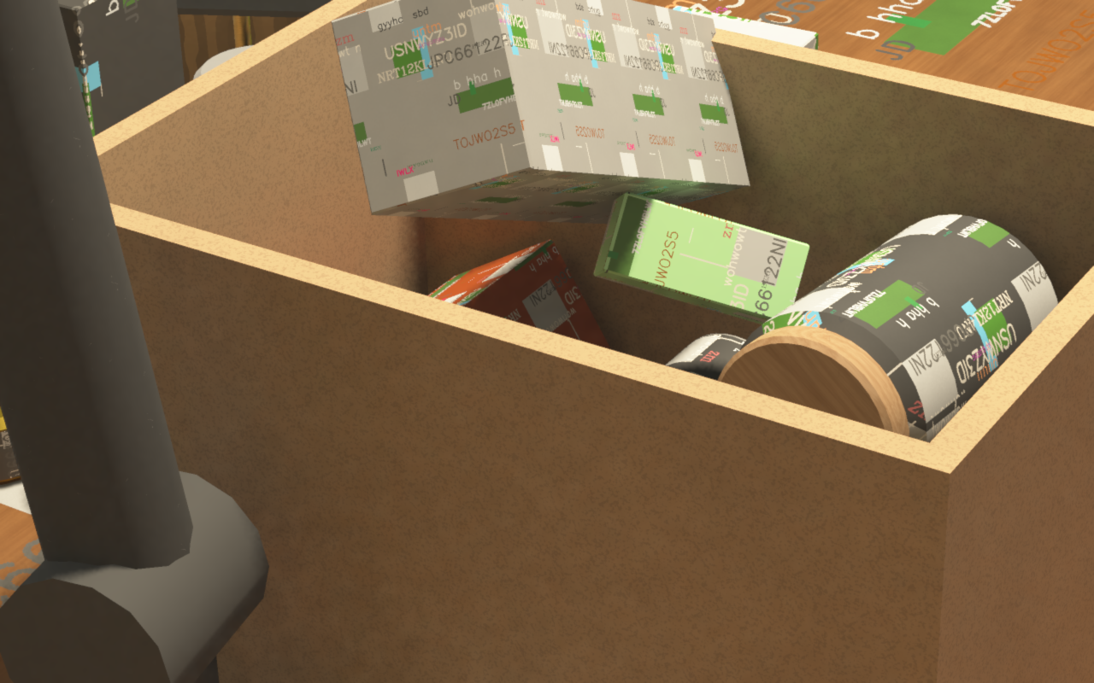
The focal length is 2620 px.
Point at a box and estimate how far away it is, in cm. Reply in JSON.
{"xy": [700, 259], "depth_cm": 99.1}
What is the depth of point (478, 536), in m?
0.906
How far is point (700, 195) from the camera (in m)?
1.068
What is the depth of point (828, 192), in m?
1.068
